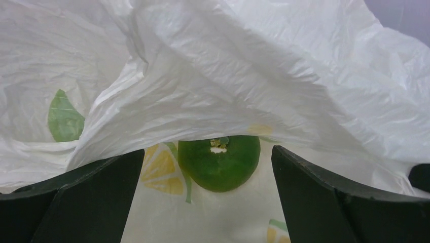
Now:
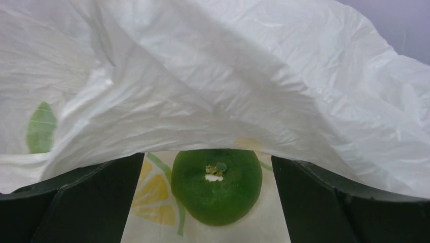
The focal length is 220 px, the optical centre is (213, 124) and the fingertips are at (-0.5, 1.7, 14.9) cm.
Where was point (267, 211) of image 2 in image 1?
[266, 177]
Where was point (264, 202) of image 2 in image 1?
[263, 169]
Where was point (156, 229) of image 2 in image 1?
[167, 199]
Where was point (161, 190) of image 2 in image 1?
[168, 164]
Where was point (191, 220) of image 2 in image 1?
[197, 188]
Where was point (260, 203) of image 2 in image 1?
[259, 170]
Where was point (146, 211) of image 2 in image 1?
[157, 184]
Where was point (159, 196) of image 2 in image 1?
[167, 169]
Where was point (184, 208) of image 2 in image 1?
[190, 178]
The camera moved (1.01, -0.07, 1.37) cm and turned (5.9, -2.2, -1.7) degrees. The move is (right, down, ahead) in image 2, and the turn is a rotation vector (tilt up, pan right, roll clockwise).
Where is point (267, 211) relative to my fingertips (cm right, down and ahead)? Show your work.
Same point in image 1: (266, 177)
Lens distortion: small
With the camera's turn undone = (266, 177) rotated by (-5.9, 2.2, 1.7) degrees = (275, 204)
Parallax in x = 275 − 267 = 8 px, too small to triangulate
Estimated depth ≈ 20.0 cm
Right of the camera = (x − centre x) × depth ÷ focal length = (267 − 213) × 20.0 ÷ 220 = 4.9 cm
Down from the camera = (y − centre y) × depth ÷ focal length = (211 − 124) × 20.0 ÷ 220 = 7.9 cm
Offset = (right, down, depth) − fingertips = (4.9, 7.9, 20.0) − (-0.5, 1.7, 14.9) = (5.4, 6.2, 5.1) cm
Would closing now pinch that exact spot? no
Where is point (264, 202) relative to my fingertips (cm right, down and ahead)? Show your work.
Same point in image 1: (263, 169)
Lens distortion: small
With the camera's turn undone = (263, 169) rotated by (-5.9, 2.2, 1.7) degrees = (272, 195)
Parallax in x = 272 − 264 = 8 px, too small to triangulate
Estimated depth ≈ 20.3 cm
Right of the camera = (x − centre x) × depth ÷ focal length = (264 − 213) × 20.3 ÷ 220 = 4.7 cm
Down from the camera = (y − centre y) × depth ÷ focal length = (202 − 124) × 20.3 ÷ 220 = 7.2 cm
Offset = (right, down, depth) − fingertips = (4.7, 7.2, 20.3) − (-0.5, 1.7, 14.9) = (5.2, 5.5, 5.4) cm
Would closing now pinch that exact spot? no
